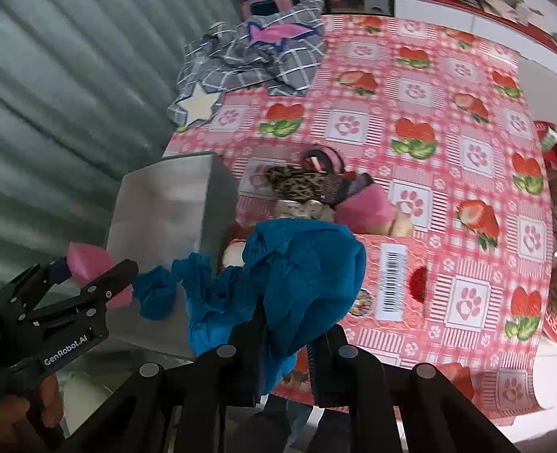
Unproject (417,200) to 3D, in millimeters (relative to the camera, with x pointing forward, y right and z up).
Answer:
(347, 214, 42)

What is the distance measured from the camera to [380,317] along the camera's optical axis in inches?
7.10

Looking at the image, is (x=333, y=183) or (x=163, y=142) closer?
(x=333, y=183)

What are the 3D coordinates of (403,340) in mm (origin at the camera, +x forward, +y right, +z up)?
(295, 174, -157)

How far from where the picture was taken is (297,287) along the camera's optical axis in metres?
0.086

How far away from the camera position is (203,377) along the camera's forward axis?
0.061 metres

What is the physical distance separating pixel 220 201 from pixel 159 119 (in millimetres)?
818

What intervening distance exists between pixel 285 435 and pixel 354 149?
0.624 meters

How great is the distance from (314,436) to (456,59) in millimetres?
899

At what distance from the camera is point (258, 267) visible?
107mm

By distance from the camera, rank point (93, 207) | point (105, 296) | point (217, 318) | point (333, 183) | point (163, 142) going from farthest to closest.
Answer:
point (163, 142), point (93, 207), point (333, 183), point (105, 296), point (217, 318)

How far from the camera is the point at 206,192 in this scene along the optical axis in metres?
0.328

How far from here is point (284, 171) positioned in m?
0.360

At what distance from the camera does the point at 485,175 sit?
0.322 meters

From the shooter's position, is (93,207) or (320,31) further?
(93,207)

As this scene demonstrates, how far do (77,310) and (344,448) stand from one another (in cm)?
44.7

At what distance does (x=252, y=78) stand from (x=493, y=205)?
20.87 inches

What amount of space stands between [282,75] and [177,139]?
26.8cm

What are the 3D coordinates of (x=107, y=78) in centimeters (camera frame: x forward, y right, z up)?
(62.6, -60.5, 52.9)

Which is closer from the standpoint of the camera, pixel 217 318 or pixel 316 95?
pixel 217 318

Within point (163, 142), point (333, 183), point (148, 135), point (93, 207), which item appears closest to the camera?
point (333, 183)

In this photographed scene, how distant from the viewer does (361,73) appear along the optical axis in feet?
1.476

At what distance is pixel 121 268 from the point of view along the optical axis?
16.7 centimetres
